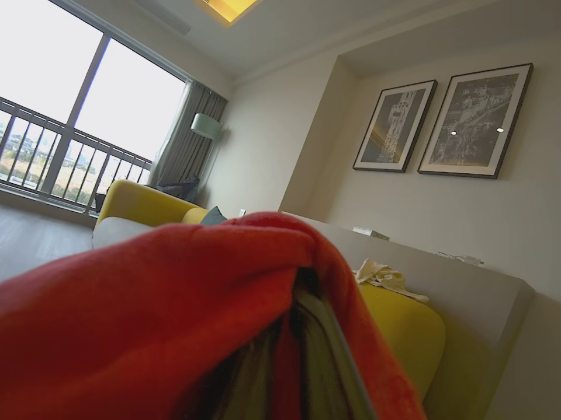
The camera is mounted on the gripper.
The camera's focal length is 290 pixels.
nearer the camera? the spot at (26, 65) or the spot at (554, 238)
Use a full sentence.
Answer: Depth-wise, of the spot at (26, 65) and the spot at (554, 238), the nearer is the spot at (554, 238).
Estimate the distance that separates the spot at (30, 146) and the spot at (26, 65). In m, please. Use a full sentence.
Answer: The vector from the spot at (30, 146) to the spot at (26, 65) has a length of 0.70 m.
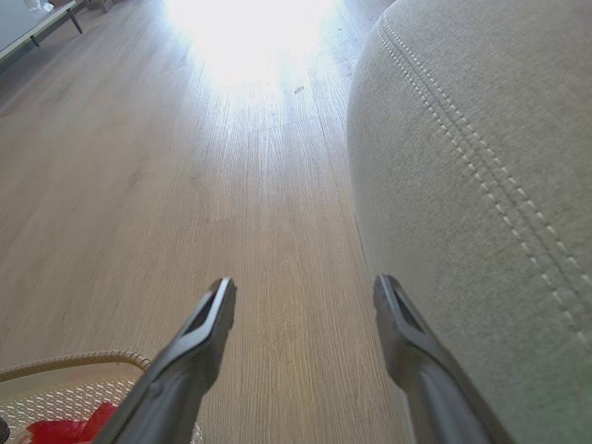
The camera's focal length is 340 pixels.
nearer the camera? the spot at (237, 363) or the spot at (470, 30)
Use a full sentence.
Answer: Depth-wise, of the spot at (237, 363) and the spot at (470, 30), the nearer is the spot at (470, 30).
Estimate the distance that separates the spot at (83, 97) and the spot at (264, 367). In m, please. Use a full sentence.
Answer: The vector from the spot at (83, 97) to the spot at (264, 367) has a length of 1.28 m.
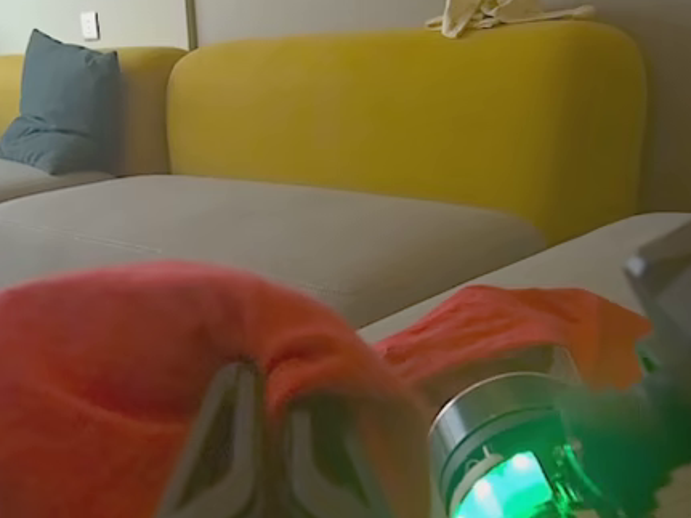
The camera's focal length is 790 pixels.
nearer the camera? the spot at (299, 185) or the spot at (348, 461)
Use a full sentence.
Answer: Depth-wise, of the spot at (299, 185) and the spot at (348, 461), the nearer is the spot at (348, 461).
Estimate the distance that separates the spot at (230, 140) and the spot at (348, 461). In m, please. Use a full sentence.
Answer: The vector from the spot at (230, 140) to the spot at (348, 461) has a length of 1.72 m.
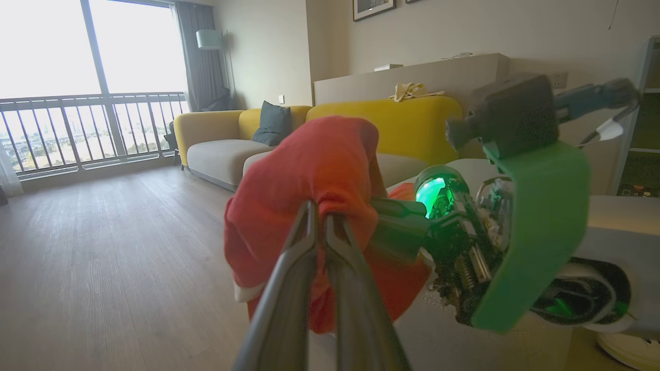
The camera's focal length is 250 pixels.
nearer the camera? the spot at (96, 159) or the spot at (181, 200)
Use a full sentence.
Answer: Depth-wise, of the spot at (96, 159) and the spot at (181, 200), the nearer is the spot at (181, 200).
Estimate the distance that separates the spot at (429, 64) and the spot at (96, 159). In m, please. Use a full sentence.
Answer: The vector from the spot at (429, 64) to the spot at (96, 159) has a length of 3.37 m.
